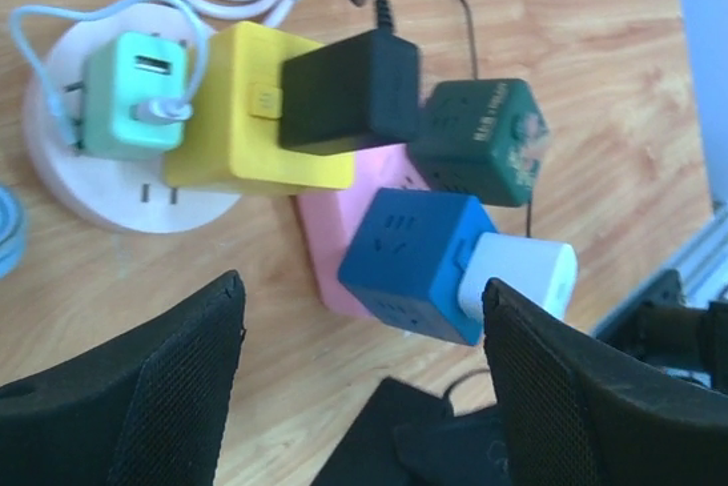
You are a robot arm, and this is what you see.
> In a camera coordinate system whose z axis points into the scene, would the yellow cube at pixel (232, 159) sit at a higher z than the pink block at pixel (333, 211)?
A) yes
B) no
B) no
> Counting sideways only, which of the green cube at pixel (474, 152) or the yellow cube at pixel (232, 159) sits farther from the right side of the frame?
A) the yellow cube
B) the green cube
A) the yellow cube
> Which half of the photo could you skip when looking for the green cube at pixel (474, 152), right or left?
A) right
B) left
B) left
> From the camera's view, is it untrue that the blue socket cube at pixel (411, 245) is not to the right of the yellow cube at pixel (232, 159)?
A) yes
B) no
A) yes
